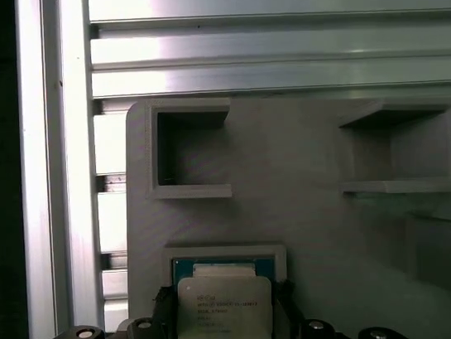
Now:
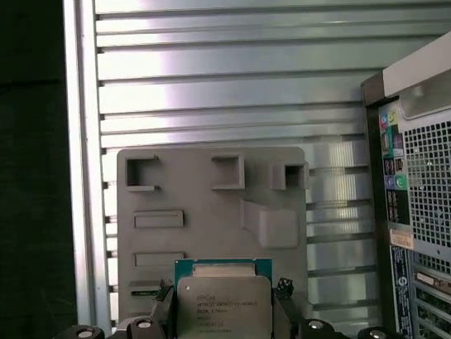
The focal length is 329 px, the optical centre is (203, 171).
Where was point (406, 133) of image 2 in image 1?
out of view
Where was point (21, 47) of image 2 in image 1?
[3, 18]
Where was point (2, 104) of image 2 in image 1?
out of view
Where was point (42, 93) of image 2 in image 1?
hidden
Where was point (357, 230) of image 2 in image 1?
out of view
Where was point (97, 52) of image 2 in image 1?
out of view
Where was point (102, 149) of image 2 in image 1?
[93, 101]
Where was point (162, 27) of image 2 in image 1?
out of view
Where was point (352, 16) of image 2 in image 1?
out of view
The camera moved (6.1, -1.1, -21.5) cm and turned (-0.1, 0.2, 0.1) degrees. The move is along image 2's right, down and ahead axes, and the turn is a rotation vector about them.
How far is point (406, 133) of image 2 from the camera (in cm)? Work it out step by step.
Match in image 1: out of view, so can't triangulate
Estimated depth ≈ 33.6 cm
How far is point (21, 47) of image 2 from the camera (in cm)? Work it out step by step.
Match in image 1: (3, 18)
Lens distortion: small
Without the rotation = (3, 18) rotated by (0.1, -0.2, -0.1) degrees = (1, 17)
Disparity in y = 17 − 47 = -30 px
Pixels from centre = 17 − 171 = -154 px
Depth = (focal length × move down − pixels from centre × move ahead) ÷ disparity = (329 × (-1.1) − (-154) × (-21.5)) ÷ (-30) = (-361.9 − 3311) ÷ (-30) = -3672.9 ÷ (-30) = 122.4 cm
